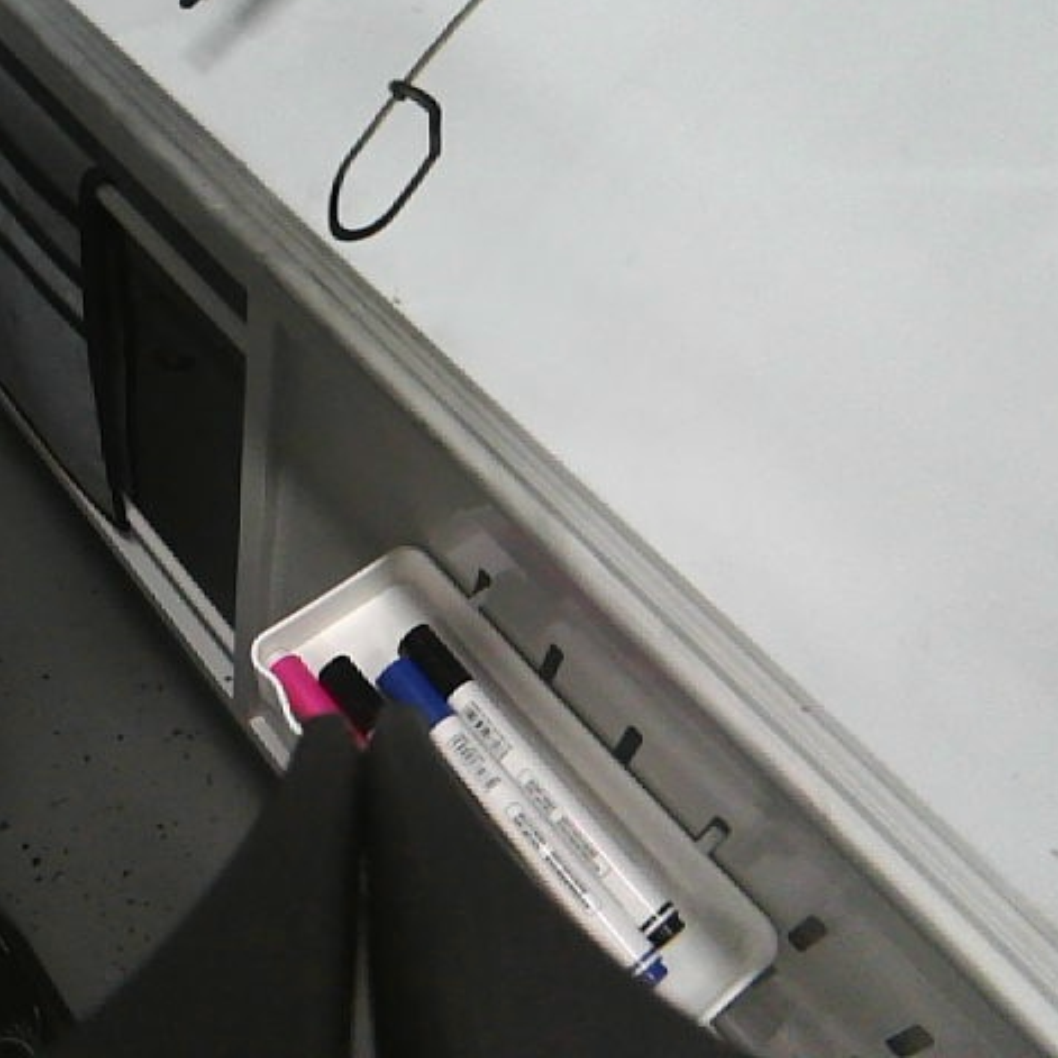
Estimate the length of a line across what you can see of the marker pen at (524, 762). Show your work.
Actual size ≈ 14.1 cm
Edges: (411, 630), (673, 935)
Apparent size = sqrt((673 - 411)^2 + (935 - 630)^2) = 402 px
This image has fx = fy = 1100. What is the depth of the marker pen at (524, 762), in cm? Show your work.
Distance = focal length * actual size / apparent size = 1100 * 14.1 / 402 = 38.6 cm
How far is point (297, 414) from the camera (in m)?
0.475
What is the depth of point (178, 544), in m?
0.712
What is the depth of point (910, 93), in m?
0.268
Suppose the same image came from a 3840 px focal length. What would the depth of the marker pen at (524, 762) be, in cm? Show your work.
Distance = focal length * actual size / apparent size = 3840 * 14.1 / 402 = 134.7 cm
